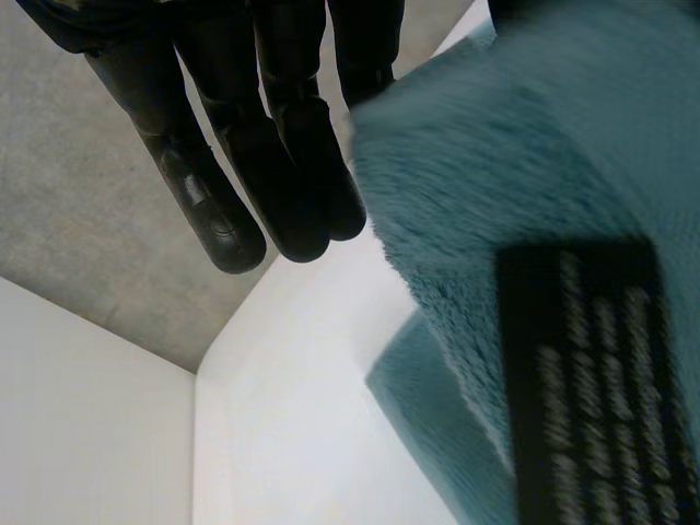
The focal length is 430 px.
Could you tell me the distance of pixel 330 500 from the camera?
0.271 m

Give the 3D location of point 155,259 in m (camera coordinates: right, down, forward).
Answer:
(-0.264, -0.009, 0.578)

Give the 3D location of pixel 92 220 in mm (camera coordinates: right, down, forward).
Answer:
(-328, -58, 541)

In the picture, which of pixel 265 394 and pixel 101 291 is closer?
pixel 265 394

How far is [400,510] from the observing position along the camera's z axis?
229 mm

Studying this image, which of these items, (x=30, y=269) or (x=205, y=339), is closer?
(x=30, y=269)

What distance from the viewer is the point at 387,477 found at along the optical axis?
248 mm

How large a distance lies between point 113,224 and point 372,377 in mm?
422

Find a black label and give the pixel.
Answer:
(596, 383)

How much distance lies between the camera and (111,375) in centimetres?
49.4

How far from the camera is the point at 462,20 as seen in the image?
602mm

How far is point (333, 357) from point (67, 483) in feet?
0.770

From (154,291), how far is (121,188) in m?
0.143

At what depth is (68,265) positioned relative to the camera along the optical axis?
1.796 feet

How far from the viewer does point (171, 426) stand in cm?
48.4

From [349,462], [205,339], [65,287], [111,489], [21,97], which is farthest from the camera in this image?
[205,339]

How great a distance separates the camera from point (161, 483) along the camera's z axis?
15.77 inches

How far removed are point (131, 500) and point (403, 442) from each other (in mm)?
263
